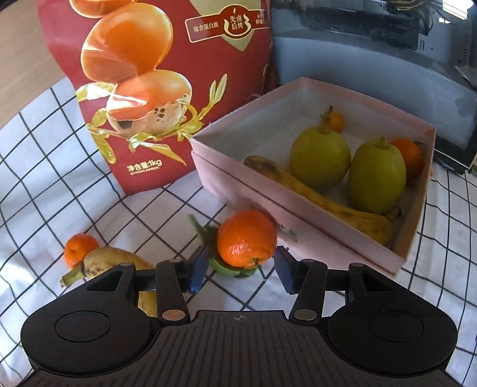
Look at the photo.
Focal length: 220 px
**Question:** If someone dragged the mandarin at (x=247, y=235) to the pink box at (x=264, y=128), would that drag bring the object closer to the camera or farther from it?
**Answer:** Farther.

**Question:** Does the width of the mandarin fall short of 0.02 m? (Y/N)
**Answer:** N.

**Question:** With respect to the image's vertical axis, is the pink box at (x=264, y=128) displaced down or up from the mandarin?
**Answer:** Up.

